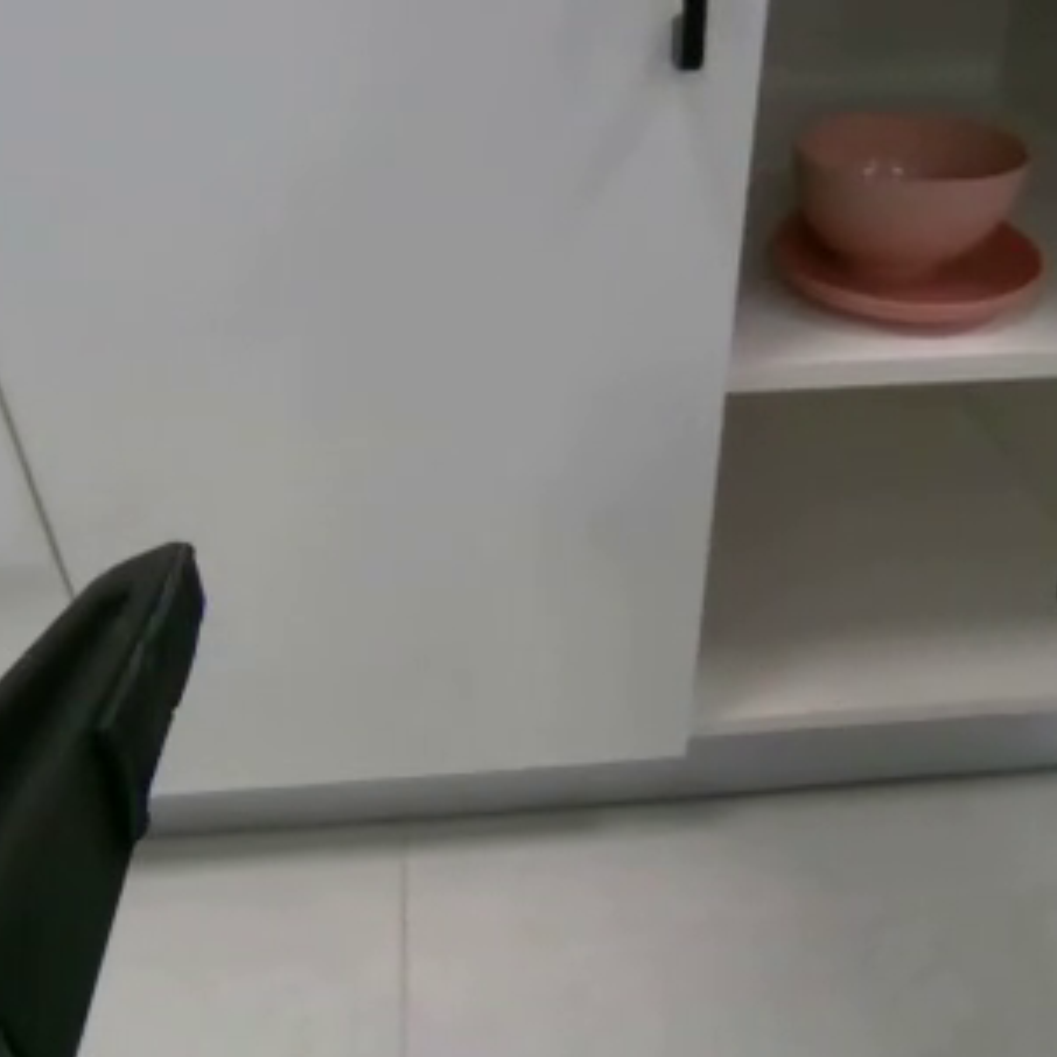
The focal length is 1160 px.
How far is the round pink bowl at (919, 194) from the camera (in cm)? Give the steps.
True size ≈ 12.7 cm
Endpoints: (799, 194), (1016, 194)
Size in pixels = 1016 − 799 = 217 px
Distance from the camera = focal length × true size / size in pixels = 1160 × 12.7 / 217 = 67.9 cm
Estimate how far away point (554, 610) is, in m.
0.733
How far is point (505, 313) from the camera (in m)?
0.598
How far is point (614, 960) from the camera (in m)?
0.828
